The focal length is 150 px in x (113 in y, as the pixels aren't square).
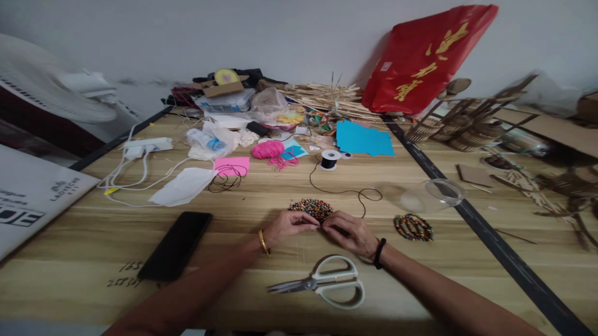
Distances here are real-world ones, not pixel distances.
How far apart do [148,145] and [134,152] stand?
0.166ft

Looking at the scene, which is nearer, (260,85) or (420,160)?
(420,160)

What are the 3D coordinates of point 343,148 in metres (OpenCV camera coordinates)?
(0.171, -0.102, 0.588)

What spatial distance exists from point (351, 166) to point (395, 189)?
156 mm

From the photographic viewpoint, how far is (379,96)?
30.02 inches

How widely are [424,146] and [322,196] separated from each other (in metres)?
0.53

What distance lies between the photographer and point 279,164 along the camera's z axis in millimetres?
515

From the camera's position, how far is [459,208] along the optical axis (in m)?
0.41

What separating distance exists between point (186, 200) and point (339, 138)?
0.58 m

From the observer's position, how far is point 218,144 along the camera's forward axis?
20.40 inches

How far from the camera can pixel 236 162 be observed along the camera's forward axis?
1.705 ft

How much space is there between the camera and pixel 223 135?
549 millimetres

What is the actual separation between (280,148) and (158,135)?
559 millimetres

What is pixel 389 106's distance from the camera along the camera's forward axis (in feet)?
2.63

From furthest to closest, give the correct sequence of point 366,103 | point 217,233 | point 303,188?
point 366,103, point 303,188, point 217,233

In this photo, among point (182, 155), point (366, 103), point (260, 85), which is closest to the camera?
point (182, 155)

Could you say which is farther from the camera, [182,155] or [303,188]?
[182,155]

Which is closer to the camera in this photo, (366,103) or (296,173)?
(296,173)

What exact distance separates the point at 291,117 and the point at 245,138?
231mm

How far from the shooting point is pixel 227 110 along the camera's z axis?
2.161ft

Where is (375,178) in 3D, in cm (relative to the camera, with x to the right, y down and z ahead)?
(24.0, 4.5, 47.6)

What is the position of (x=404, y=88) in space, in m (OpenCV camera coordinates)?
(0.488, -0.488, 0.721)

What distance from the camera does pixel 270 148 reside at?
497 mm
